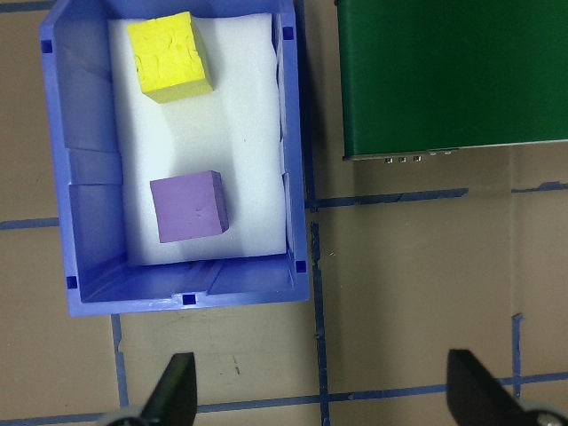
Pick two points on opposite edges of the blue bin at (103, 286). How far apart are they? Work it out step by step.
Physical span: about 19.7 cm
Edge pixels: (54, 159), (300, 143)
Apparent span = sqrt((300 - 54)^2 + (159 - 143)^2) = 247 px
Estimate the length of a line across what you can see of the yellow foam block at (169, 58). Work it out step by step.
Physical span: about 7.4 cm
Edge pixels: (160, 18), (178, 98)
Apparent span = sqrt((178 - 160)^2 + (98 - 18)^2) = 82 px
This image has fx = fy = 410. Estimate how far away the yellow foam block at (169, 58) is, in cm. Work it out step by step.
Distance from the camera = focal length * physical span / apparent span = 410 * 7.4 / 82 = 37.0 cm
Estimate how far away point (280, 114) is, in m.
0.432
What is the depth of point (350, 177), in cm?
47.1
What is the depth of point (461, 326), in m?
0.491
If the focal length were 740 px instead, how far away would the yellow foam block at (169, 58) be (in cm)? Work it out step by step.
Distance from the camera = focal length * physical span / apparent span = 740 * 7.4 / 82 = 66.8 cm
